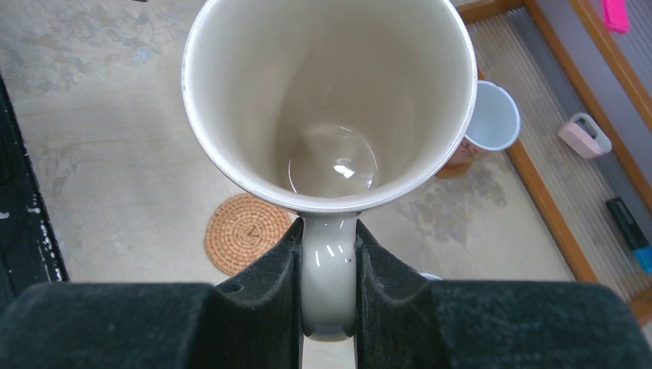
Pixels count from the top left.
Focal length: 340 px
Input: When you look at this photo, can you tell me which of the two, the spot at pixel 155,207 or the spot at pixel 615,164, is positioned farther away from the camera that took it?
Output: Comparing the spot at pixel 155,207 with the spot at pixel 615,164, the object at greater depth is the spot at pixel 615,164.
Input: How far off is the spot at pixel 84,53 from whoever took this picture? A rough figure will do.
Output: The depth at the spot at pixel 84,53 is 16 in.
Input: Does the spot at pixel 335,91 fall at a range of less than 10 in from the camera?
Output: Yes.
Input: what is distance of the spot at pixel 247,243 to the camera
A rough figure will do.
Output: The distance from the camera to the spot at pixel 247,243 is 15 in.
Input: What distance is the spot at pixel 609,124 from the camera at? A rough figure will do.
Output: The spot at pixel 609,124 has a depth from the camera of 20 in.
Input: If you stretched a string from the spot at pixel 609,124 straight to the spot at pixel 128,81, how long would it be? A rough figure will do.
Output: From the spot at pixel 609,124 to the spot at pixel 128,81 it is 27 in.
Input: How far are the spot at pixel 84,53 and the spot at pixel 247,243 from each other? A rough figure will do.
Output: The real-world distance between the spot at pixel 84,53 and the spot at pixel 247,243 is approximately 12 in.
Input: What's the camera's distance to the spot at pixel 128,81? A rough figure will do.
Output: The spot at pixel 128,81 sits 16 in from the camera.
